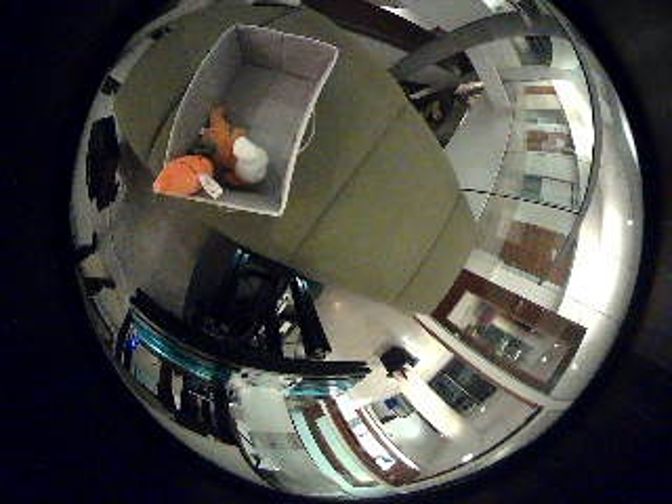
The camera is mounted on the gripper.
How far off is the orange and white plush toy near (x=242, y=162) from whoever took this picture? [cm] 26.2
